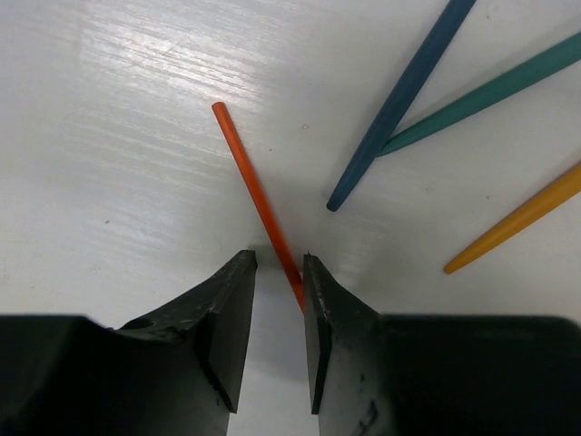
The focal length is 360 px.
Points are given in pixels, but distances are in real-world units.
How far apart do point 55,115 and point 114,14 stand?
0.145 ft

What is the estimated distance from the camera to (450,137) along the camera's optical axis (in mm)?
135

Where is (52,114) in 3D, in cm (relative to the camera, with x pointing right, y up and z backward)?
(-9.1, 4.1, -13.5)

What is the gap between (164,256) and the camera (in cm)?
15.3

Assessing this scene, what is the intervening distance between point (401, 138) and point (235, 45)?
6.9 cm

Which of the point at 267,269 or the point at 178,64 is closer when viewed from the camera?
the point at 178,64

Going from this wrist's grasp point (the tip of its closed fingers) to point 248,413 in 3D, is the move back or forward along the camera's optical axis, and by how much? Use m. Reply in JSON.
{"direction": "forward", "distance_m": 0.032}

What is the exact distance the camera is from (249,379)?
0.17 m

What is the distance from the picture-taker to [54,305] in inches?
6.40

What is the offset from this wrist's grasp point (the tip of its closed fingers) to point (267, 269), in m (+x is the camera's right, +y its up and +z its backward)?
(-0.004, -0.004, -0.005)

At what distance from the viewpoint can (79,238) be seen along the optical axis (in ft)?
0.50

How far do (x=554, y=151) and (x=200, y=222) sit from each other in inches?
5.60

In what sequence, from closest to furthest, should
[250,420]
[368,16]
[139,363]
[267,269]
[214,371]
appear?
[139,363] → [214,371] → [368,16] → [267,269] → [250,420]

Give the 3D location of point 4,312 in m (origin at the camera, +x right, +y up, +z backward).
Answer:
(-0.138, -0.044, -0.170)

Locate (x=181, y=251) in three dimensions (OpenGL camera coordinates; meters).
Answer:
(-0.047, -0.013, -0.152)

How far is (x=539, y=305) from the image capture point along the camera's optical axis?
0.16 meters

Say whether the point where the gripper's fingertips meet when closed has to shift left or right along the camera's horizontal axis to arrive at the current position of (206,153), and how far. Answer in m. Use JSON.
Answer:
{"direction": "left", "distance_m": 0.027}

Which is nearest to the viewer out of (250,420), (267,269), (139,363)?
(139,363)

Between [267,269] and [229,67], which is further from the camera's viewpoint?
[267,269]

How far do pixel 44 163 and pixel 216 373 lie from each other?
0.378 ft

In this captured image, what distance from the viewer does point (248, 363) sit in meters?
0.17

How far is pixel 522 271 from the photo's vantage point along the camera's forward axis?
0.501ft

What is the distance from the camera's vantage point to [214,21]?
123mm

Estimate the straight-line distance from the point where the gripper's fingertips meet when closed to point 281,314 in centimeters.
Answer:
2.8

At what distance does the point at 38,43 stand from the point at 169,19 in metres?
0.05

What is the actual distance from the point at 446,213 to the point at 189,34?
0.390ft

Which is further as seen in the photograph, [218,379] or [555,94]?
[555,94]
